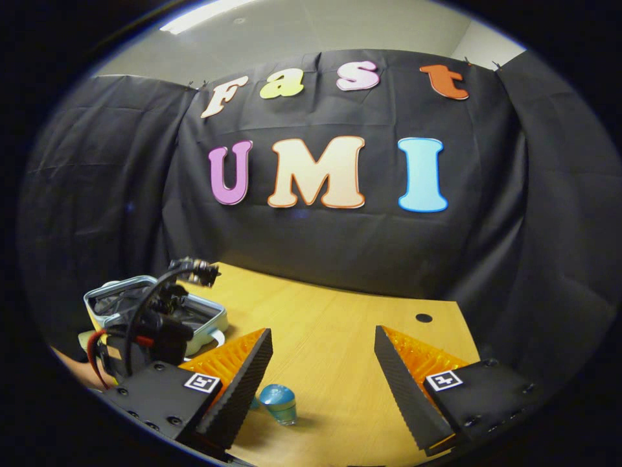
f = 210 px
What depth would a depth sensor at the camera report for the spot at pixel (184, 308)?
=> Around 508 mm.
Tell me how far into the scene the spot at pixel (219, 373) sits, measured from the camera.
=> Approximately 78 mm.
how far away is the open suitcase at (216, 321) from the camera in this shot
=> Around 434 mm.
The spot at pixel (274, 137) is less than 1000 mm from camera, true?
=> Yes
